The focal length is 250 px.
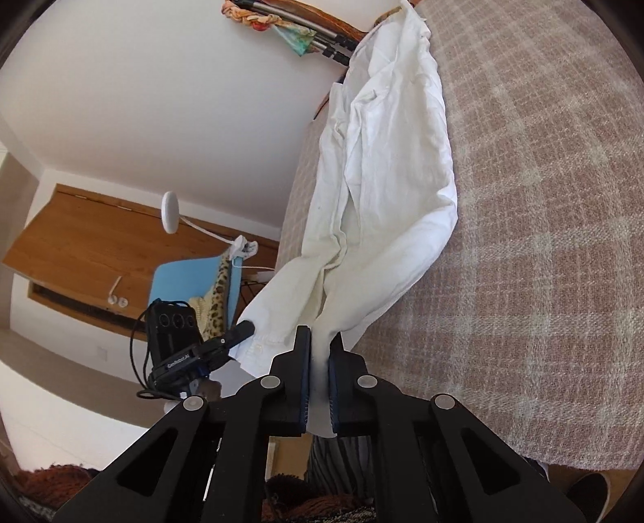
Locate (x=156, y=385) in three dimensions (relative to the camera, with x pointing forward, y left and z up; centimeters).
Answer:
(23.0, 20.4, -15.2)

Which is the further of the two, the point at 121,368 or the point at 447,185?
the point at 121,368

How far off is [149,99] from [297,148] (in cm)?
60.7

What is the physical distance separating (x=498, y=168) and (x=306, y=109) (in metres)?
0.69

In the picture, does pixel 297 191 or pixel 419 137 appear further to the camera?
pixel 297 191

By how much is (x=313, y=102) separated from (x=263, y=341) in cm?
66.7

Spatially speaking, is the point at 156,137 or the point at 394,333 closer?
the point at 394,333

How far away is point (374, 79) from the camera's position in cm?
23.6

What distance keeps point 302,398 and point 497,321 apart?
0.10m

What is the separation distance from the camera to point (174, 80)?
52.0cm

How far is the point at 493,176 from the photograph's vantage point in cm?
11.9

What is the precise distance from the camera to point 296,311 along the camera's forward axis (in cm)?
25.4

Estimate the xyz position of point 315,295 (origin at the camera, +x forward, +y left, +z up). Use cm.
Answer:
(25.3, 0.7, -3.4)

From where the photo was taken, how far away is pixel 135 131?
0.75 m

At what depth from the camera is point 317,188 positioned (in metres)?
0.34

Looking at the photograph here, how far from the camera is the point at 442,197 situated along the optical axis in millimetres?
141

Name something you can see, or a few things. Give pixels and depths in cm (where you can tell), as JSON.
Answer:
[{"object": "shirt", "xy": [387, 168], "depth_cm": 20.5}, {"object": "blue chair", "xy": [192, 282], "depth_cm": 98.9}, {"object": "checked cloth", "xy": [546, 241]}]

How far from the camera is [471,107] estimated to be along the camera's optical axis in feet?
0.45
